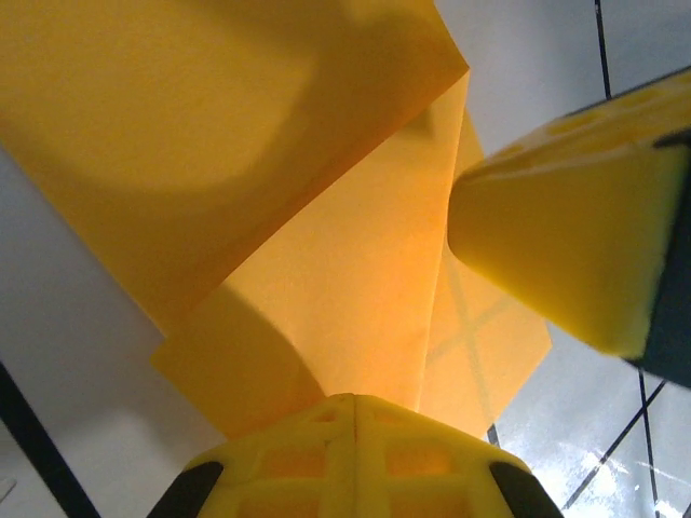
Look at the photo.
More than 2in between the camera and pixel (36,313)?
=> Yes
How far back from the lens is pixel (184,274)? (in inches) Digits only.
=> 3.2
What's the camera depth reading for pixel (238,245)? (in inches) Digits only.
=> 3.4
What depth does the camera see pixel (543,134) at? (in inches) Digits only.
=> 3.6
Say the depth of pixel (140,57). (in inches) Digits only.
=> 2.9
